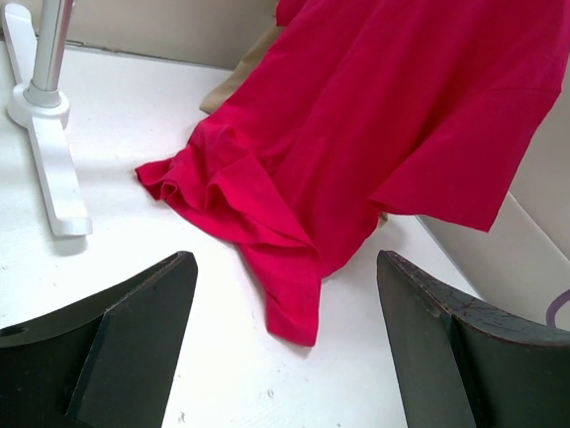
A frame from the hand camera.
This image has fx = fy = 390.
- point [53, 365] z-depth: 0.07 meters
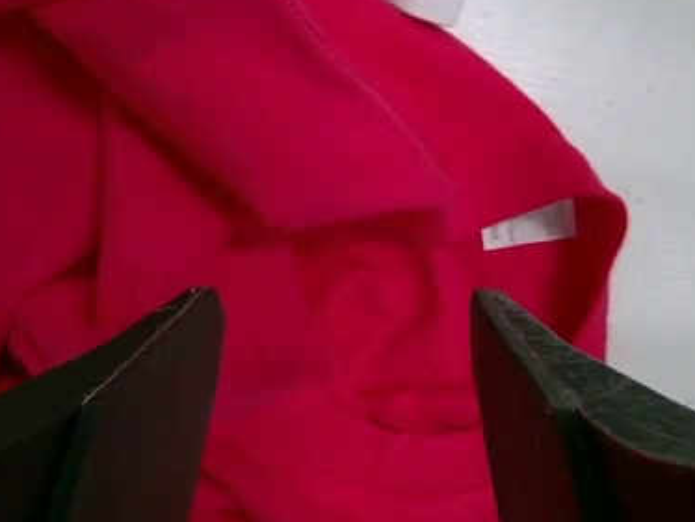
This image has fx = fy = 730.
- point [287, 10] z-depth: 0.17 meters
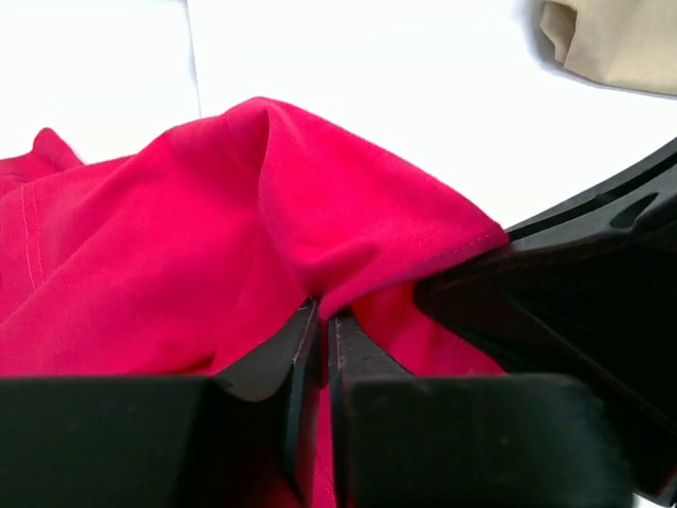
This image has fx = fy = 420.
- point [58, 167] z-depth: 0.27 meters
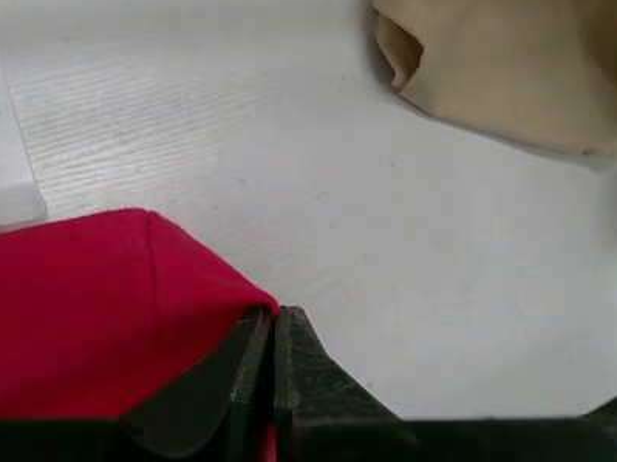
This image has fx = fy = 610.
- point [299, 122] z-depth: 0.34 meters
